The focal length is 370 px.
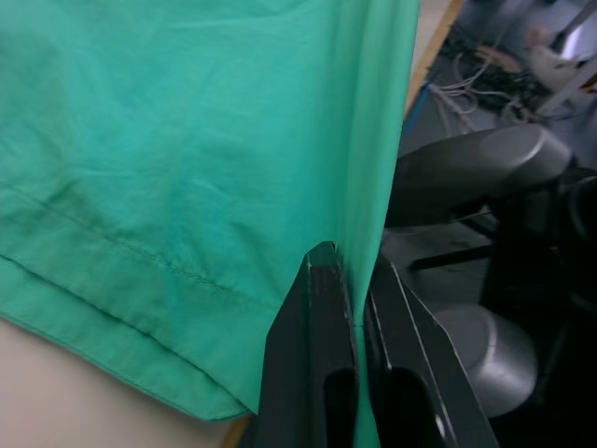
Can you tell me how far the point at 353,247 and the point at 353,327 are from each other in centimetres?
1.9

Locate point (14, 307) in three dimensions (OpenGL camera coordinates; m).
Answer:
(-0.097, -0.029, -0.124)

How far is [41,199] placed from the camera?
0.438ft

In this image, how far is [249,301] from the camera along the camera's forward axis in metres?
0.113

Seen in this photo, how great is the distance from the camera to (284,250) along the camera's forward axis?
0.114 metres

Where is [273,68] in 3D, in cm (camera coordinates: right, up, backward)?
(-1.1, 6.9, -16.4)

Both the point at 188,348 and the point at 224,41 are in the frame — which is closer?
the point at 188,348

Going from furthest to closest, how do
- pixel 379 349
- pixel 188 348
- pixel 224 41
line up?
pixel 224 41 → pixel 188 348 → pixel 379 349

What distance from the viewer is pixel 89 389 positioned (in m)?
0.119

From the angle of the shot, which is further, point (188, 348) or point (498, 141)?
point (498, 141)

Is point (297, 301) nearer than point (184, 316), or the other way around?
point (297, 301)

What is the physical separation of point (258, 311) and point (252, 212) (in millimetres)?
32

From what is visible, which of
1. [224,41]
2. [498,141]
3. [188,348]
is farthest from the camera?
[498,141]

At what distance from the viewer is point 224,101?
0.151 m

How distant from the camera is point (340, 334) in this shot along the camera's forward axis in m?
0.062

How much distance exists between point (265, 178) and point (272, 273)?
33 mm

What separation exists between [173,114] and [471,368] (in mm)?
273

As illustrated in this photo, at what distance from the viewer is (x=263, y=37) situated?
17.3cm

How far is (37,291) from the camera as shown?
0.127 metres

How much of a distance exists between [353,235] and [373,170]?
0.015 meters

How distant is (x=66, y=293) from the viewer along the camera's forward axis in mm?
126

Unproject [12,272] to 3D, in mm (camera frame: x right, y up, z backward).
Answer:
(-101, -18, -128)

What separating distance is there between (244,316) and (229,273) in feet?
0.048
